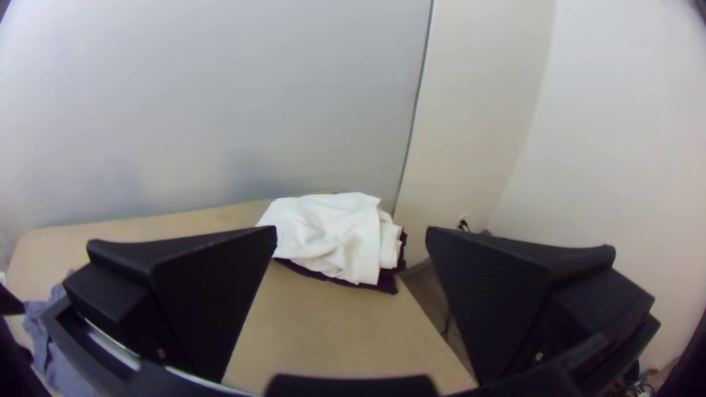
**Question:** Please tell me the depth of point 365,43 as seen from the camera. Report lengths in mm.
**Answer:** 591 millimetres

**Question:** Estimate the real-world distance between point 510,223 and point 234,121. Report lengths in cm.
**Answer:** 164.9 centimetres

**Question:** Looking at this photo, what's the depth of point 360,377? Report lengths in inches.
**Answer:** 10.8 inches

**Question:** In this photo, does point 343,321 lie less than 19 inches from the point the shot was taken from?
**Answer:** yes

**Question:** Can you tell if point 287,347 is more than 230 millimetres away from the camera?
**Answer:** yes

